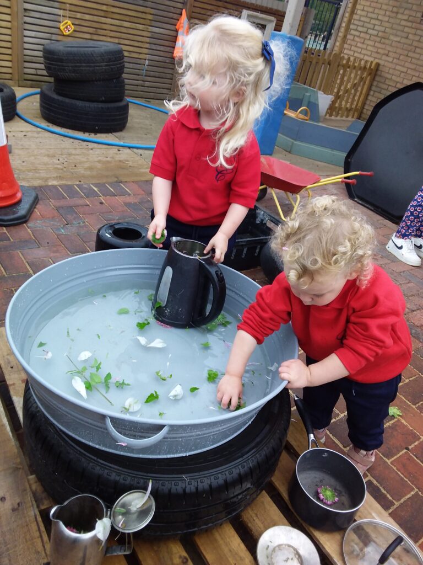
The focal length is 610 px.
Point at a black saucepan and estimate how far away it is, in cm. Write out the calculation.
Position in the image: (324, 476)
Edges: (295, 395), (339, 529)
Size in the image = sqrt((339 - 295)^2 + (529 - 395)^2) = 141 px
Actual size: about 33.4 cm
Depth = focal length * actual size / size in the image = 610 * 33.4 / 141 = 144.5 cm
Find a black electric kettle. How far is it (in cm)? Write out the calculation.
Position in the image: (188, 286)
Edges: (184, 326), (191, 240)
Size in the image = sqrt((191 - 184)^2 + (326 - 240)^2) = 86 px
Actual size: about 21.0 cm
Depth = focal length * actual size / size in the image = 610 * 21.0 / 86 = 149.0 cm
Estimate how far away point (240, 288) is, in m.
1.599
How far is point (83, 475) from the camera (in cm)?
124.2
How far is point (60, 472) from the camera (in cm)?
126.1
